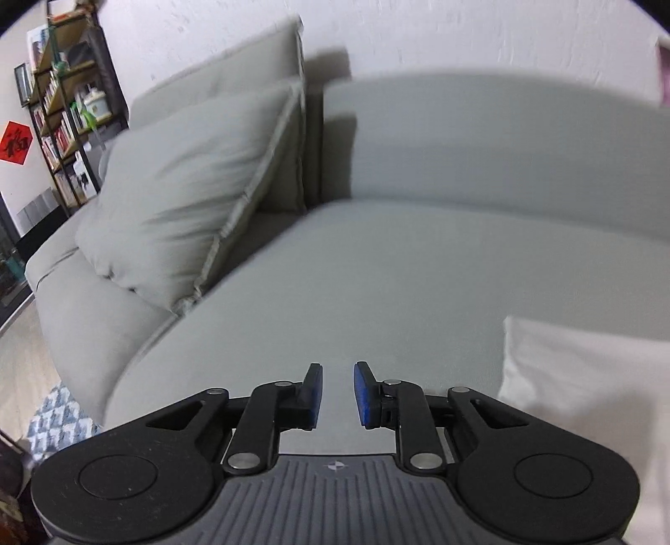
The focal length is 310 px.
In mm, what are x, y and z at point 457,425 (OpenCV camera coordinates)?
(36, 38, 82)

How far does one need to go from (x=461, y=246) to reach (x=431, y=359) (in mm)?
137

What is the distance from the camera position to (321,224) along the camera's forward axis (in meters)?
0.398

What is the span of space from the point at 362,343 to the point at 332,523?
0.666 feet

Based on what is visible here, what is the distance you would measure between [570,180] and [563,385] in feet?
1.132

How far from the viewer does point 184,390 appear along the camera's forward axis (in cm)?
25.8

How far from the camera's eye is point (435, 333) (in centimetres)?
23.2

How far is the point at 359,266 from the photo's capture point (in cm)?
31.7

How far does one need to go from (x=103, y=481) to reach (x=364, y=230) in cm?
34.9

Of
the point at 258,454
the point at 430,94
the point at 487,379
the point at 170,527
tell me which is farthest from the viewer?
the point at 430,94

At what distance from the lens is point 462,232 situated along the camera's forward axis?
0.309 metres

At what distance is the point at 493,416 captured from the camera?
0.080 m

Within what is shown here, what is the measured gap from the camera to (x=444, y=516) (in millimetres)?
43

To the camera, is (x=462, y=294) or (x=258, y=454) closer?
(x=258, y=454)

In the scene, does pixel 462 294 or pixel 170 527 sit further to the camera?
pixel 462 294

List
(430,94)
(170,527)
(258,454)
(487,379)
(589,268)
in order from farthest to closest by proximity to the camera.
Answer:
(430,94), (589,268), (487,379), (258,454), (170,527)

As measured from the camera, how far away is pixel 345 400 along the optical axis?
21.2cm

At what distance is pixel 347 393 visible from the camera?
215 millimetres

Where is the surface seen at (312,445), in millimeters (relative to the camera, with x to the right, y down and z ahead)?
(-15, 97, 188)

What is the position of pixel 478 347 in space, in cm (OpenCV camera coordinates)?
(10.4, 3.7, 21.0)

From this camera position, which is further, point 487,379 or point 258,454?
point 487,379

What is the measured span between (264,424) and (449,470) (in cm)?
4.8

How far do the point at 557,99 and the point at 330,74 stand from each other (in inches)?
15.44
